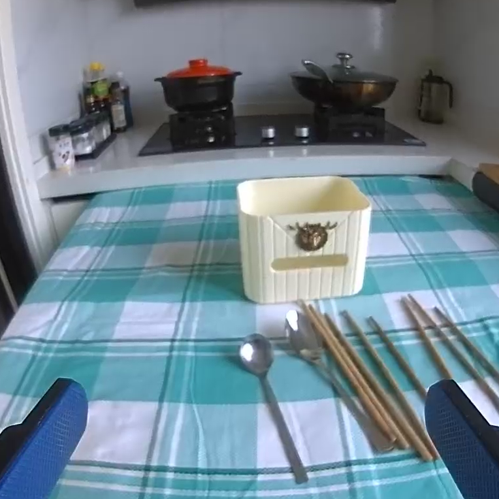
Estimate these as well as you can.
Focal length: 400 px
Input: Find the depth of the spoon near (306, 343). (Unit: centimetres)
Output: 43.3 centimetres.
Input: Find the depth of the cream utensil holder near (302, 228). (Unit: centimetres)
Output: 46.7 centimetres.
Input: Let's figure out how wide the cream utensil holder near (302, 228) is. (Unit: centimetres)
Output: 15.6 centimetres.
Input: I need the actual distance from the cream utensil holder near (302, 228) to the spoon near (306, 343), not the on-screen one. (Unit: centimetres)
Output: 13.3 centimetres.
